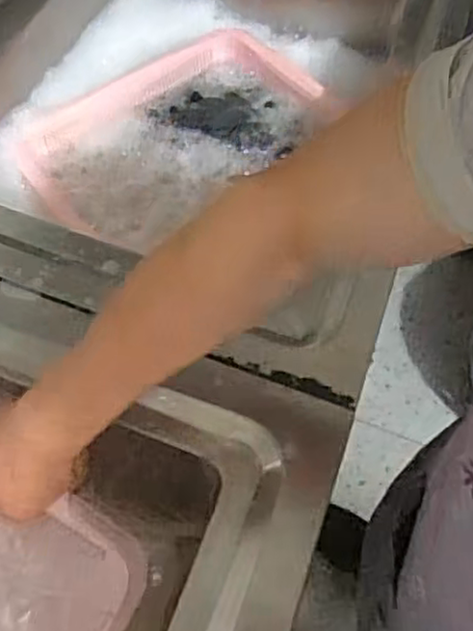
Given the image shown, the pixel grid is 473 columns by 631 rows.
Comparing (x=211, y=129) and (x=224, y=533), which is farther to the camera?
(x=211, y=129)

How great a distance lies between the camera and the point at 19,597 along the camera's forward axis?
548 millimetres

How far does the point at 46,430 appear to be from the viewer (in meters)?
0.49

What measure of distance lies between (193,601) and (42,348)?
0.725ft

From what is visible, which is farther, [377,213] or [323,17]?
[323,17]

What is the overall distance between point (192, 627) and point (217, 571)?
0.04 m

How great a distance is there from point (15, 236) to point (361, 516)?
110.1cm

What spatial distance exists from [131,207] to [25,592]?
1.416ft

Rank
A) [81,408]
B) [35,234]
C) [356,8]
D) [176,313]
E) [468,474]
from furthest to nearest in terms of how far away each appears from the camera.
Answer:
[356,8] → [35,234] → [81,408] → [176,313] → [468,474]

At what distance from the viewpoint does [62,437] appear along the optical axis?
0.49 meters

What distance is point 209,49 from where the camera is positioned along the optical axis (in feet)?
3.04

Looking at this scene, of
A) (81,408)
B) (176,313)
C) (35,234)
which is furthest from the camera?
(35,234)

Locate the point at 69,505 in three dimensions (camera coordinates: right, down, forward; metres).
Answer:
(-0.139, 0.155, 0.574)

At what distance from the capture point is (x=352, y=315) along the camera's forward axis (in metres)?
0.55

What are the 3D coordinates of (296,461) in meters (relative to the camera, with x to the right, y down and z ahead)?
(0.043, 0.106, 0.523)

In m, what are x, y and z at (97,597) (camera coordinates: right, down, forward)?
(-0.110, 0.219, 0.555)

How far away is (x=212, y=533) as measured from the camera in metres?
0.50

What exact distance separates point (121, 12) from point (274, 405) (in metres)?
0.65

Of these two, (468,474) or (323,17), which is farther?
(323,17)

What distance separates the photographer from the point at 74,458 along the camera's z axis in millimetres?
513

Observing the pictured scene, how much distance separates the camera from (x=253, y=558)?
0.49m

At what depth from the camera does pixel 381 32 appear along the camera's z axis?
1002mm

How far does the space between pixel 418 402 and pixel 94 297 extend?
118.0cm
